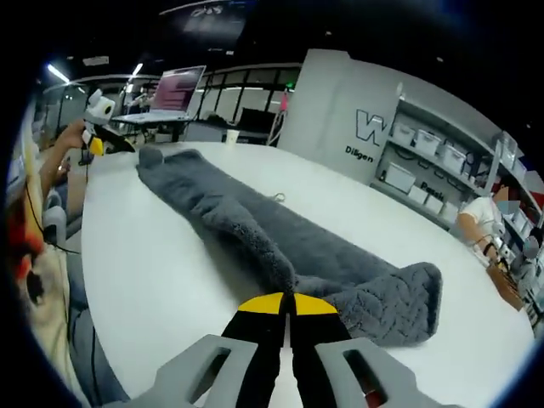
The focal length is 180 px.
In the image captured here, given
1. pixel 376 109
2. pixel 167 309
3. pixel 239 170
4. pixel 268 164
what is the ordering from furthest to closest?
pixel 376 109
pixel 268 164
pixel 239 170
pixel 167 309

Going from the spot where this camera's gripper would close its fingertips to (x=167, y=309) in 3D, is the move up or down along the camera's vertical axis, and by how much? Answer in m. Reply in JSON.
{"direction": "down", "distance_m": 0.035}

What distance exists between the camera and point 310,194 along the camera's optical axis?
0.523 m

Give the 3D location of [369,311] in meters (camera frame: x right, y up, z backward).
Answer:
(0.095, -0.108, -0.155)

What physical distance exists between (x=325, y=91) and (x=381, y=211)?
2.615 meters

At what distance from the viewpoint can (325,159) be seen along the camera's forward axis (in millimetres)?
2719

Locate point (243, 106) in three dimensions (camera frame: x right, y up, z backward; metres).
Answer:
(-0.955, 2.670, -3.956)

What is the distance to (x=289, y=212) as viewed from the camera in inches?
13.34

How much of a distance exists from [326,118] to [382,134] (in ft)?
2.943

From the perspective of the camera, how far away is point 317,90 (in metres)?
2.389

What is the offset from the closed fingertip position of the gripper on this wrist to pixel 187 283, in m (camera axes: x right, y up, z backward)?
(-0.108, -0.019, -0.030)

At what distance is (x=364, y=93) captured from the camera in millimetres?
2121

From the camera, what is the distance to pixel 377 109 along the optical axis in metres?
2.093

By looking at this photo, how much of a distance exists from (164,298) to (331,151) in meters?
2.857

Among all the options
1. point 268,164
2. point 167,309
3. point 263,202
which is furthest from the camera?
point 268,164

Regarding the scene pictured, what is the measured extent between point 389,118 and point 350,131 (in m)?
0.673

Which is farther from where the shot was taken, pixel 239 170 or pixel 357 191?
pixel 357 191

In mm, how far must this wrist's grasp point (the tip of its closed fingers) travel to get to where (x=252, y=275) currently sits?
83

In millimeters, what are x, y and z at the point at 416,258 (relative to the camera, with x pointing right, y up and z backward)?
(335, -117, -339)

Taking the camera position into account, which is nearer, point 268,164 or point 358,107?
point 268,164

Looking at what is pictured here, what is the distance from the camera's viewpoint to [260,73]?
3427 millimetres

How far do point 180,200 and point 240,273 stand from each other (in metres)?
0.175

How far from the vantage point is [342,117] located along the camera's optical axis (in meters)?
2.404

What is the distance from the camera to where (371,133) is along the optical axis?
7.442 ft

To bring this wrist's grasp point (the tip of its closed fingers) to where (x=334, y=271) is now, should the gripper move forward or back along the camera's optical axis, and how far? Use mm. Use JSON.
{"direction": "forward", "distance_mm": 94}

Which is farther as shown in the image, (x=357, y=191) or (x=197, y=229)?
(x=357, y=191)

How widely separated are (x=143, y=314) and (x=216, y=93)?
5.920 meters
